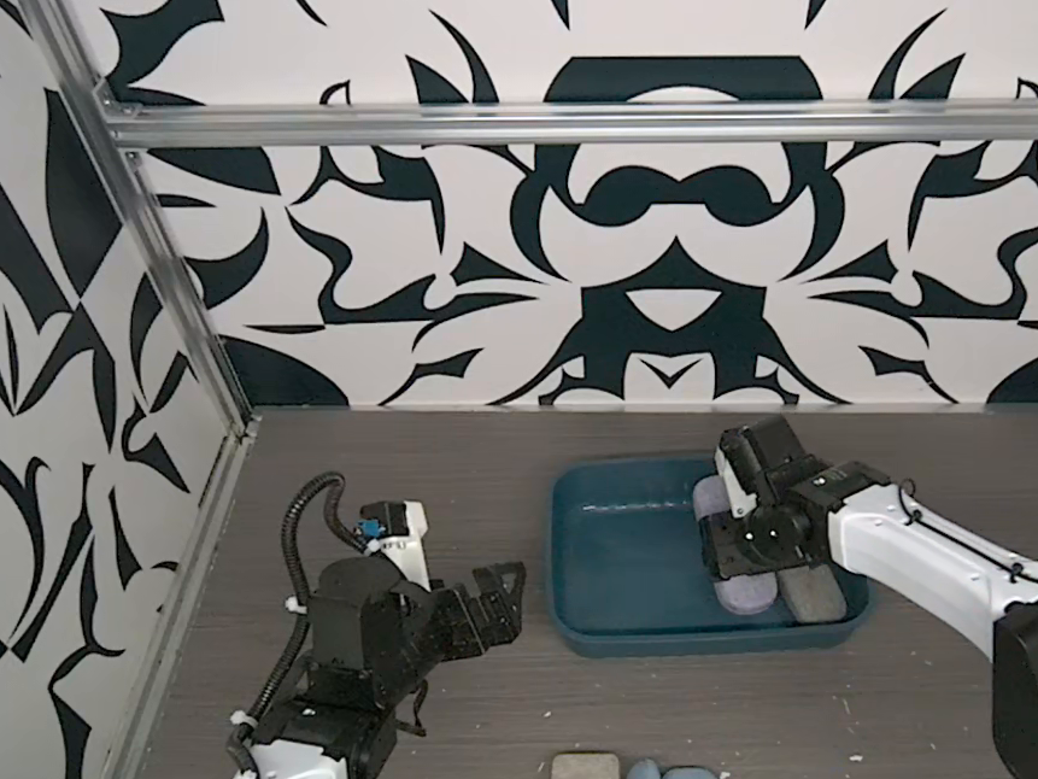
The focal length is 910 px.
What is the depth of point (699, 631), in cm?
98.5
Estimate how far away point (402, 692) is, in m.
0.704
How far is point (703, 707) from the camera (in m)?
0.972
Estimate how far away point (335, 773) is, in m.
0.583
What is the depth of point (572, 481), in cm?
106.7
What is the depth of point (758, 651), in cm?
99.7
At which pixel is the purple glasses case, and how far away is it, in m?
(742, 595), 0.950 m
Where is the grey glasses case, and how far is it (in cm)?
(813, 593), 101.4 cm
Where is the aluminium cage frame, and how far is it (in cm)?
(846, 112), 97.3 cm
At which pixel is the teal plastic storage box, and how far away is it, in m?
(629, 574), 1.042 m
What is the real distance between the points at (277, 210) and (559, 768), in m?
0.697
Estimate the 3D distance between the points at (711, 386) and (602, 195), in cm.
32.1
